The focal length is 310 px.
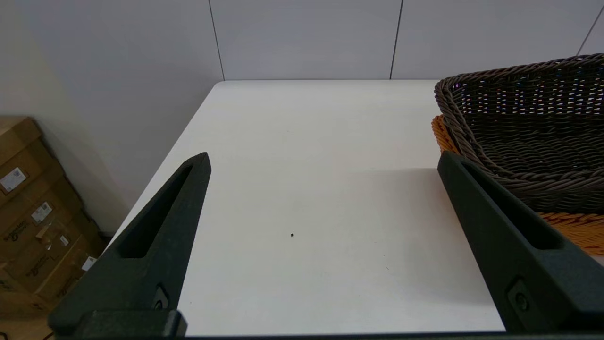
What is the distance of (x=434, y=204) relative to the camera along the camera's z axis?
0.407 meters

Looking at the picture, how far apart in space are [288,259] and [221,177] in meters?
0.179

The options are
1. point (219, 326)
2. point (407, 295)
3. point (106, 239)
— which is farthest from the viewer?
point (106, 239)

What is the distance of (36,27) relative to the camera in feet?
2.192

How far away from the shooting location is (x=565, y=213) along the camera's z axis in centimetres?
26.4

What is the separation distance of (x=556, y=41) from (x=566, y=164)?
463 millimetres

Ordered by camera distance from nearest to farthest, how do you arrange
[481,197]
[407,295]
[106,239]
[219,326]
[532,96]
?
[481,197], [219,326], [407,295], [532,96], [106,239]

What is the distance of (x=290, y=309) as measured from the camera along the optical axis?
0.974 ft

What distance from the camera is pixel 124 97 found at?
0.774m

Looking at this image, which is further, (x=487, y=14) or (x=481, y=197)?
(x=487, y=14)

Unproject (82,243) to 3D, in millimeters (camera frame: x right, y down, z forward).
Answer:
(-836, 258, 1124)

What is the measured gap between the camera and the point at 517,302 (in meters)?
0.078

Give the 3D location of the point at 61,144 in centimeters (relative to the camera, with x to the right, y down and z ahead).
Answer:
(-76.2, -9.3, 93.6)

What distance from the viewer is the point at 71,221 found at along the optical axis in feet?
3.493

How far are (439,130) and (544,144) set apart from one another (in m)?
0.164

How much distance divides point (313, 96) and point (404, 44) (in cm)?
24.0

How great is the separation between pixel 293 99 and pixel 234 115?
0.434ft

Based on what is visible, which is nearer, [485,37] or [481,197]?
[481,197]

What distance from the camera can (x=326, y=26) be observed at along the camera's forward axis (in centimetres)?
66.1

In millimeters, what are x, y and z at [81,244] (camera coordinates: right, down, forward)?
(-836, 260, 1119)

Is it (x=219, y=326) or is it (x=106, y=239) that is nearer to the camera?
(x=219, y=326)

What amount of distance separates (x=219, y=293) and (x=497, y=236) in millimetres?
287

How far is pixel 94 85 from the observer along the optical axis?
29.69 inches
